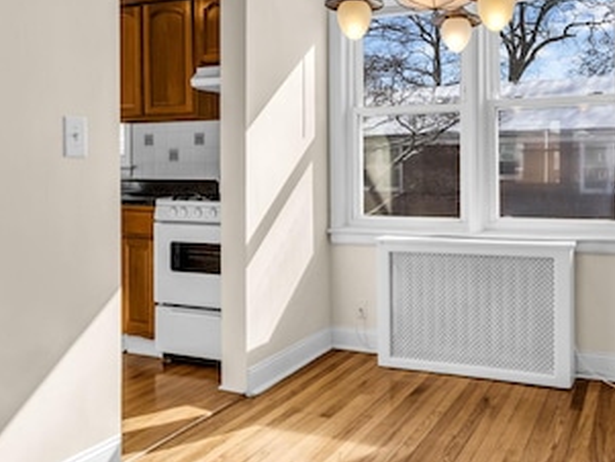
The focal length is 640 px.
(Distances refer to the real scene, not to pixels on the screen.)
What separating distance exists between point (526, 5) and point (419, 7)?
72.3 inches

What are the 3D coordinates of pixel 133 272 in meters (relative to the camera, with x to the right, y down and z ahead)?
(-1.05, 0.25, 4.23)

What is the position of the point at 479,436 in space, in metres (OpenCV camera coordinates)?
(0.74, 0.87, 2.74)

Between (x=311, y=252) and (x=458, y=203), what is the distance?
925 mm

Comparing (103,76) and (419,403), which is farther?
(419,403)

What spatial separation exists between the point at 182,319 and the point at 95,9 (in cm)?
200

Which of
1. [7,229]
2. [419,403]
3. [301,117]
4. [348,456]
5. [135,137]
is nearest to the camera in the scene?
[7,229]

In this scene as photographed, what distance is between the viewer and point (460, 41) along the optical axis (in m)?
2.14

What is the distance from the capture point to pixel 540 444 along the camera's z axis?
8.58 ft

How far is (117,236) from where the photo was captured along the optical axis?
2593mm

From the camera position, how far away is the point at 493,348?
11.2 feet

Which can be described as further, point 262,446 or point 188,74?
point 188,74

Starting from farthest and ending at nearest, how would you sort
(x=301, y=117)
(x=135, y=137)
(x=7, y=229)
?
(x=135, y=137) > (x=301, y=117) > (x=7, y=229)

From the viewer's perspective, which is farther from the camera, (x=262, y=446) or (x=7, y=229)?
(x=262, y=446)

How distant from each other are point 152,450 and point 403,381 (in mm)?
1322

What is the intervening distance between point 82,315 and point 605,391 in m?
2.46

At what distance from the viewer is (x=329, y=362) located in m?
3.86

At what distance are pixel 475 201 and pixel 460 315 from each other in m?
0.66

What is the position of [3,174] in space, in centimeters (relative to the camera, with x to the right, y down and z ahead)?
(-93, -18, 216)

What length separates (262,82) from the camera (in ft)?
11.0

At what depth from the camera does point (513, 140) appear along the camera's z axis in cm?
356

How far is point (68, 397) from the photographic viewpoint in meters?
2.44

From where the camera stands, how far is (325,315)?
4084mm
